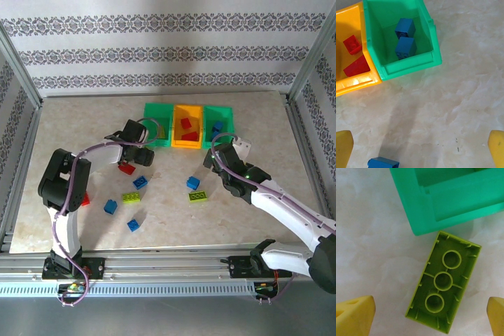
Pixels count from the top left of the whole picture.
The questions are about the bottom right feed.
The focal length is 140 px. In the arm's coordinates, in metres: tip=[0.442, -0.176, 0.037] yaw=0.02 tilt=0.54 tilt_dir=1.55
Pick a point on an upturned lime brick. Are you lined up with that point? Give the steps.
Upturned lime brick: pixel (443, 281)
Where the gripper would land: (431, 301)
Error right in the image ≈ 0.010 m
Error up in the image ≈ 0.014 m
Image right, in the arm's axes = (cos(yaw), sin(yaw)) = (cos(0.02), sin(0.02)) = (1.000, 0.020)
Image up, in the arm's axes = (-sin(yaw), cos(yaw)) = (-0.020, 1.000)
Move = error right × image right + error up × image up = 0.010 × (1.000, 0.020) + 0.014 × (-0.020, 1.000) = (0.010, 0.014) m
New position = tip + move = (0.442, -0.176) + (0.010, 0.014) = (0.452, -0.162) m
Distance to move = √(0.010² + 0.014²) = 0.017 m
Lined up (within 0.02 m)? 0.017 < 0.02, so yes
